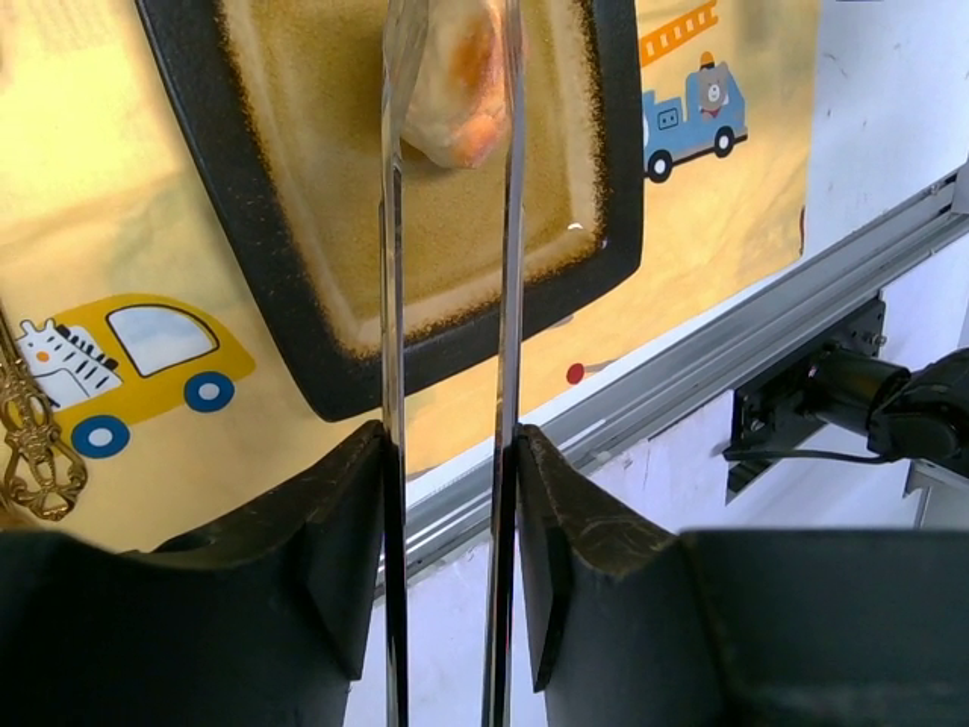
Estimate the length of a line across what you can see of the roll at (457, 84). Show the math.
True span ≈ 3.2 cm
Endpoints: (417, 84), (504, 84)
Span in pixels = 504 − 417 = 87 px
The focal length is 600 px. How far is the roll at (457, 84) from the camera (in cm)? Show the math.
Distance from the camera = focal length × true span / span in pixels = 600 × 3.2 / 87 = 22.1 cm
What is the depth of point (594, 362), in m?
0.364
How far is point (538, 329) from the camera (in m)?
0.299
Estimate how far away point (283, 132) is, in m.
0.216
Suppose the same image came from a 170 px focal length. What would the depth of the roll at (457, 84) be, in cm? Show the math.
Distance from the camera = focal length × true span / span in pixels = 170 × 3.2 / 87 = 6.3 cm
